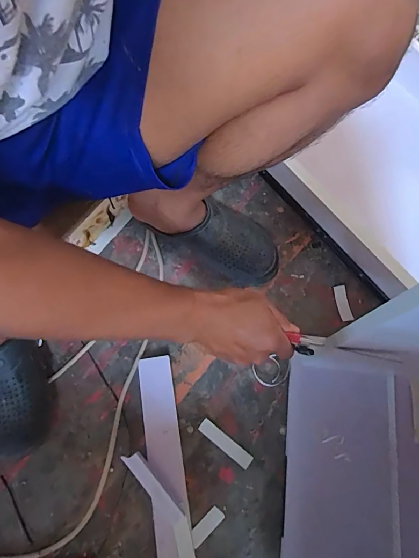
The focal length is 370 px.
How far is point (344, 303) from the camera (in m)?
0.629
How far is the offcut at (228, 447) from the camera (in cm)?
54.3
